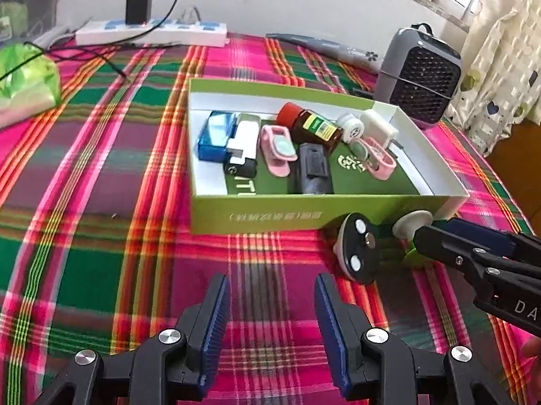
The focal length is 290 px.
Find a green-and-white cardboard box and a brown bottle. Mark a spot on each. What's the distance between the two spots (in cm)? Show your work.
Green-and-white cardboard box: pixel (214, 211), depth ≈ 15.7 cm
Brown bottle: pixel (308, 126), depth ≈ 23.6 cm
Difference in the image plane ≈ 9.5 cm
Depth difference = 23.6 − 15.7 = 7.9 cm
Total distance = √(difference in the image plane² + depth difference²) = √(9.5² + 7.9²) = 12.4 cm
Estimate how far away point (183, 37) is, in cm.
37.7
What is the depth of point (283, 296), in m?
0.16
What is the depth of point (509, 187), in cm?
82.2
